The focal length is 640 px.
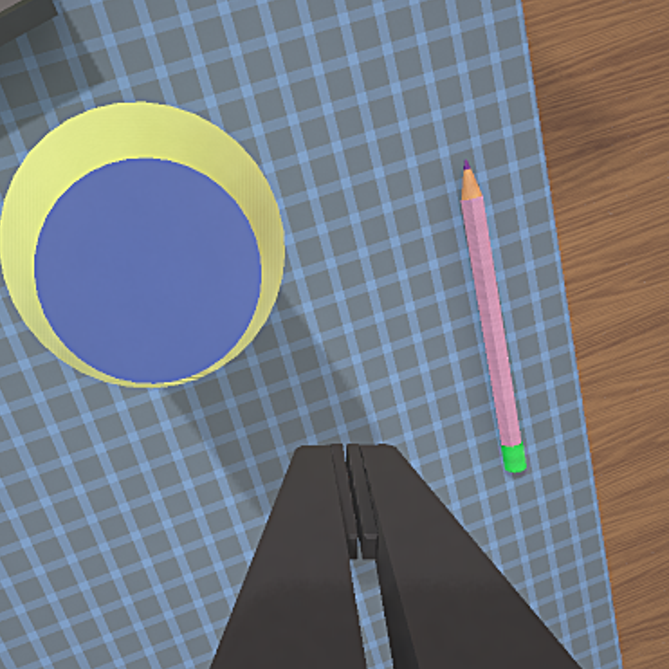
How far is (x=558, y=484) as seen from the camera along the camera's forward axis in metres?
0.298

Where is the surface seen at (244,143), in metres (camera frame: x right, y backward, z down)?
(-0.032, -0.231, -0.067)

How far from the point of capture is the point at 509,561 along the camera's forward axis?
300 millimetres

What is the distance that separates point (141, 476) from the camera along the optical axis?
24.2cm

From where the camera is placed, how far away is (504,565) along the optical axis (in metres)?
0.299

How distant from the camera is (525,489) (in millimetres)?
294

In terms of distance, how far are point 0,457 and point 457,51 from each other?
0.736 feet

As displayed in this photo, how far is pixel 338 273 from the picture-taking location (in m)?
0.250

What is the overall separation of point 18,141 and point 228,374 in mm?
108

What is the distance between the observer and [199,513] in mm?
252

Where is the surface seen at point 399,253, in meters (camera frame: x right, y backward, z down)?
(0.025, -0.256, -0.031)

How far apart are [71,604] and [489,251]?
0.217 m

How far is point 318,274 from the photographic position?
248 mm
